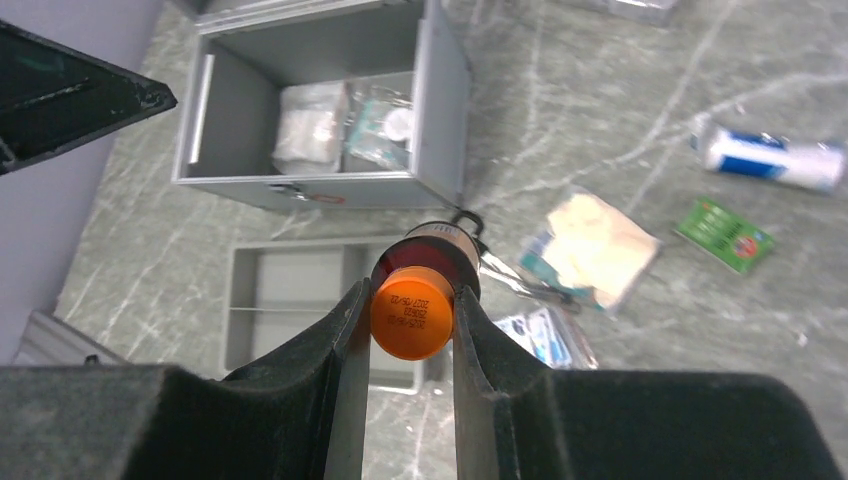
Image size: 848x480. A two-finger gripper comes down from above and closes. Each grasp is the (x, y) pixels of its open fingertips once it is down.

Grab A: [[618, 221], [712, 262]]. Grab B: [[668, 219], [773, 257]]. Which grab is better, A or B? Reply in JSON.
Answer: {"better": "B", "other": "finger_hits_object"}

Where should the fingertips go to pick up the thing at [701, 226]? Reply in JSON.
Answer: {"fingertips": [[695, 264], [741, 209]]}

